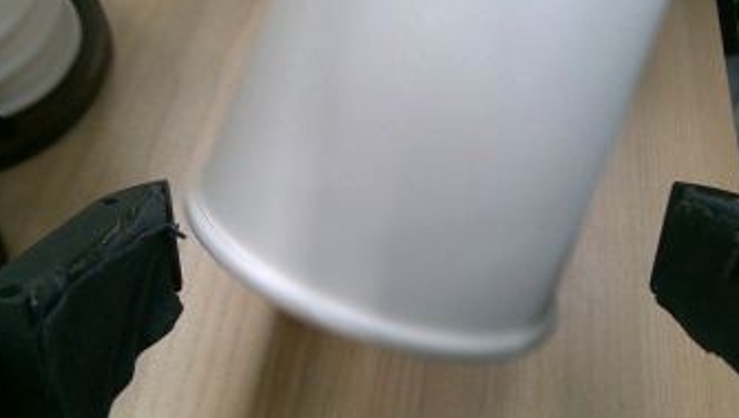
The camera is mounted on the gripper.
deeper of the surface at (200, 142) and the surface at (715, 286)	The surface at (200, 142).
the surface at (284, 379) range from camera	16.1 centimetres.
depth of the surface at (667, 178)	21.5 centimetres.
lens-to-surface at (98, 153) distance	17.8 centimetres.
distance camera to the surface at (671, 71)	23.9 centimetres.
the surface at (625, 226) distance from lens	20.3 centimetres.
